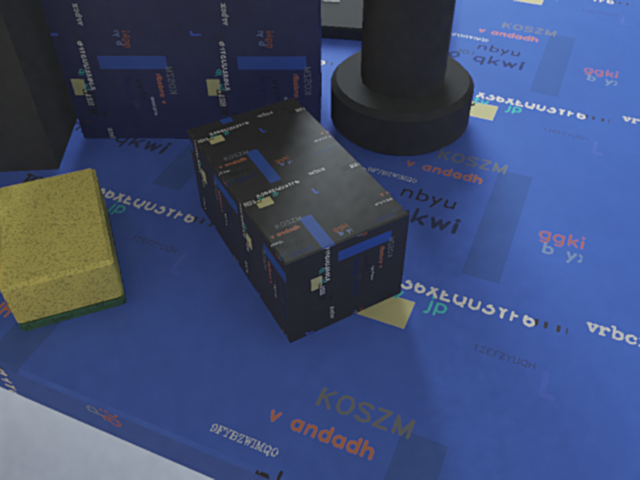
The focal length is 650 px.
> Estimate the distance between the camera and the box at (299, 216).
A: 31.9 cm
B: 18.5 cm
A
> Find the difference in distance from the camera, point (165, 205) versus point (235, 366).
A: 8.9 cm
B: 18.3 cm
A
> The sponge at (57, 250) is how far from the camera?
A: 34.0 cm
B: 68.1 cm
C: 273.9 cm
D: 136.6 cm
A
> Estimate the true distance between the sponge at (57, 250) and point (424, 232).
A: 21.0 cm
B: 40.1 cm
A
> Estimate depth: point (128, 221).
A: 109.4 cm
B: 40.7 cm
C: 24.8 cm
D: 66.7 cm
B
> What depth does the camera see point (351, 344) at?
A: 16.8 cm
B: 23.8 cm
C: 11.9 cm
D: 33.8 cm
D
